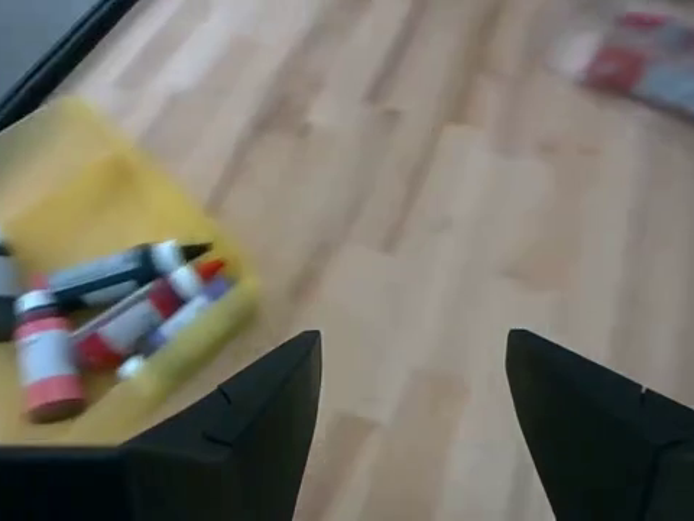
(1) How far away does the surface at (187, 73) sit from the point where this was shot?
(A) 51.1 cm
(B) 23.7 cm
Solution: A
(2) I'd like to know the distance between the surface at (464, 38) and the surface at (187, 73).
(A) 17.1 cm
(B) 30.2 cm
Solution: B
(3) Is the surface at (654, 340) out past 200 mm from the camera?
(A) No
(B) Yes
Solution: B
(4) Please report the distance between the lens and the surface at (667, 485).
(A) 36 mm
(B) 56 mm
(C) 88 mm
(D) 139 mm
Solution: B
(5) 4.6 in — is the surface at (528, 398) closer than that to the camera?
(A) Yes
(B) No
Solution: A
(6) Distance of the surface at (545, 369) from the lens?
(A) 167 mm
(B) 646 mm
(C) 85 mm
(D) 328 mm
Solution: C
